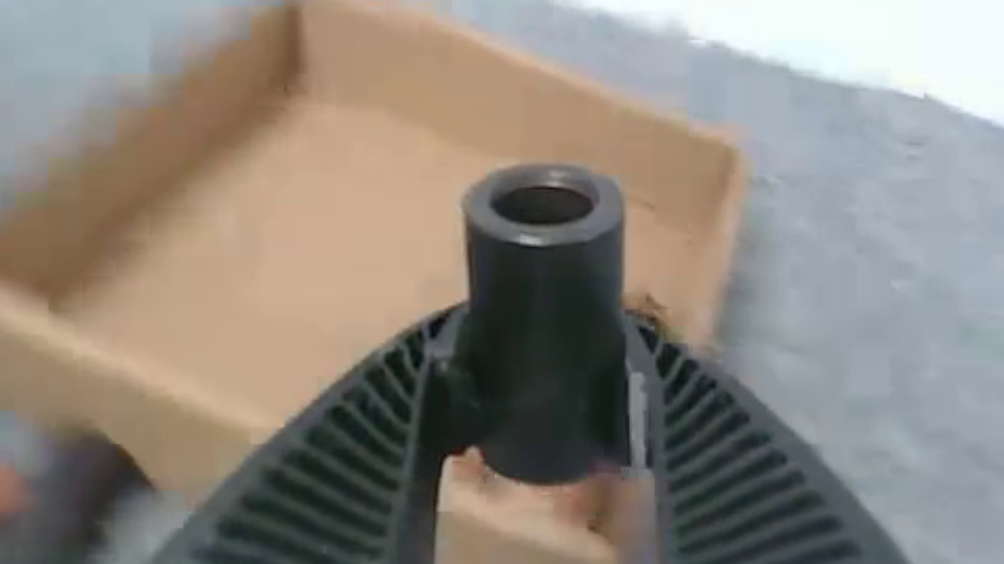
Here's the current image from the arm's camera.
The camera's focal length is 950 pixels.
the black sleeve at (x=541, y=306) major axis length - 3.8 centimeters
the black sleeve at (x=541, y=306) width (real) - 1.9 centimeters
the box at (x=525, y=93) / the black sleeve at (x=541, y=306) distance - 20.4 centimeters
